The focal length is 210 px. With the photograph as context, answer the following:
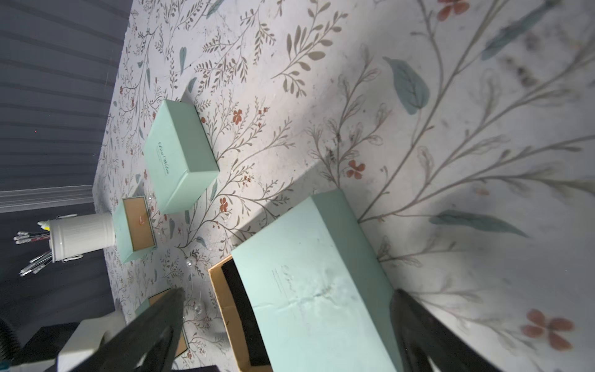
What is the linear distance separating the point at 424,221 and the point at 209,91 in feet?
0.754

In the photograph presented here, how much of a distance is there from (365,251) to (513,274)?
0.206ft

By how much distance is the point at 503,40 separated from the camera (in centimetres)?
8.9

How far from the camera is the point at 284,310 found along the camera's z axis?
0.446 feet

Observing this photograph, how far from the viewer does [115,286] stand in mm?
623

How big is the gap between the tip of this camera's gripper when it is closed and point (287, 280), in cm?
3.8

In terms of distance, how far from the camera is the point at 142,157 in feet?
1.267

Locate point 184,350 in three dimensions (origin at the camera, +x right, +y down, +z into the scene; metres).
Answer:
(-0.157, 0.238, 0.316)

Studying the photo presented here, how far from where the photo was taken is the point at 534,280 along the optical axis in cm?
8.9

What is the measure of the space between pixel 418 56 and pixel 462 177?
0.061 metres

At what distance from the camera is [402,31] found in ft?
0.366

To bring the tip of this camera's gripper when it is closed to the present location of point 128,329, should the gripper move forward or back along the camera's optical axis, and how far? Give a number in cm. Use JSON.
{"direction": "back", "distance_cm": 2.6}

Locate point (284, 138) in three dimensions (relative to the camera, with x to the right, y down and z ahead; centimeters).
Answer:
(-0.3, -3.4, 17.0)

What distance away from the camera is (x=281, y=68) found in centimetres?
16.6

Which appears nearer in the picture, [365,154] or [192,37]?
[365,154]

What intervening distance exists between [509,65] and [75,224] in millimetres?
765

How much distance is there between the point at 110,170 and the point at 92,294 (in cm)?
41.9

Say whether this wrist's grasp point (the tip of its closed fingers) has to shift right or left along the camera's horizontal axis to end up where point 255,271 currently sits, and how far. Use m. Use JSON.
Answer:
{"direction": "left", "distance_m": 0.025}

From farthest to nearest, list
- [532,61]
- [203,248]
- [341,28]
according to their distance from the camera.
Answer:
[203,248], [341,28], [532,61]

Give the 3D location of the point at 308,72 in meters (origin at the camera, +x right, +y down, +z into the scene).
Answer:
(0.015, -0.074, 0.150)

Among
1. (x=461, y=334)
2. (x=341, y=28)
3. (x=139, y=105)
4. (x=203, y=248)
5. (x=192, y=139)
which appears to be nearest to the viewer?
(x=461, y=334)

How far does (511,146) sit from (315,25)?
5.05 inches

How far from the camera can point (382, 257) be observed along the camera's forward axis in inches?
5.05

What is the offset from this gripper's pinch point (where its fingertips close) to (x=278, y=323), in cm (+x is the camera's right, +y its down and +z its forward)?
(-0.7, 3.8, 4.5)

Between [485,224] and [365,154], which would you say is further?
[365,154]

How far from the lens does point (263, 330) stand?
150mm

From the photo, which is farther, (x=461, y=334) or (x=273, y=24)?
(x=273, y=24)
